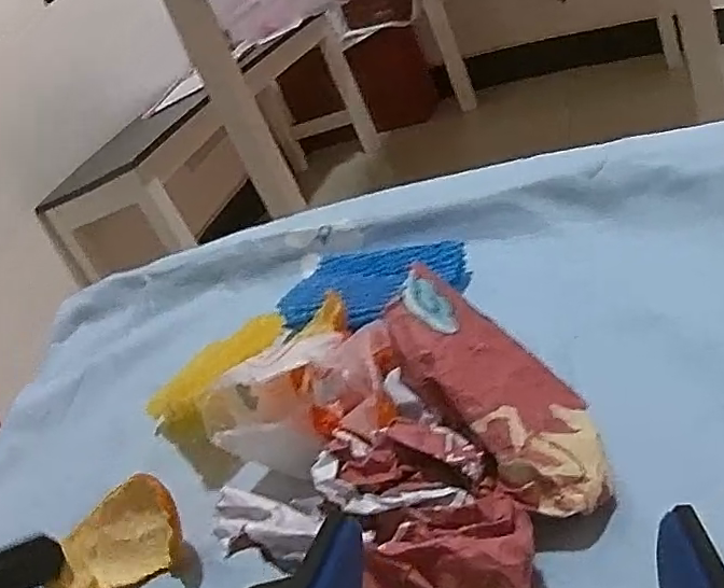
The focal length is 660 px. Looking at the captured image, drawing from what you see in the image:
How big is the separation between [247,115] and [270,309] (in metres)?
0.61

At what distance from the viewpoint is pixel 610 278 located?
10.05 inches

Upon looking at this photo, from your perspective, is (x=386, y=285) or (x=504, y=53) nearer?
(x=386, y=285)

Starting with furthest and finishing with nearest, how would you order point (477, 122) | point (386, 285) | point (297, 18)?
point (477, 122), point (297, 18), point (386, 285)

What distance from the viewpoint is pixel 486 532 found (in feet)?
0.52

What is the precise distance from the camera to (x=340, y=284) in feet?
1.05

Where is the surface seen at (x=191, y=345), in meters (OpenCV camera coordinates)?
(-0.099, 0.027, 0.371)

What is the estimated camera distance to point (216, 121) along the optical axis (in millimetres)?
1273

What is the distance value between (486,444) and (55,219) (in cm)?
124.2

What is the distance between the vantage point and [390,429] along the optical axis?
0.20m

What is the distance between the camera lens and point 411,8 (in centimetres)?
174.8

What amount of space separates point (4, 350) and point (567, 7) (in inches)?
65.40

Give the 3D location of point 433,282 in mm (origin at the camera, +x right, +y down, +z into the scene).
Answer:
(23, -4, 215)

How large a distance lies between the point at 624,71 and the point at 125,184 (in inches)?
52.43

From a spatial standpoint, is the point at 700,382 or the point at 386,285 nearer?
the point at 700,382

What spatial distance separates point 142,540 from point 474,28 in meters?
1.88

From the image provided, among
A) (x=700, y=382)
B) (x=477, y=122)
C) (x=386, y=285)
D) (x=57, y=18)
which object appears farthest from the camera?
(x=477, y=122)

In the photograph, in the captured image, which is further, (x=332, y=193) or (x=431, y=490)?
(x=332, y=193)

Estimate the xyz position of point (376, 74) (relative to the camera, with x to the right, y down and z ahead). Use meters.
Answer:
(0.022, -0.636, 1.864)

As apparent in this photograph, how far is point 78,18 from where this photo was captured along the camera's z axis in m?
1.33

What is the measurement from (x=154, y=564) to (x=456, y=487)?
136mm

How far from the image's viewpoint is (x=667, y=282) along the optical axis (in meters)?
0.24

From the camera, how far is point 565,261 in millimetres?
279
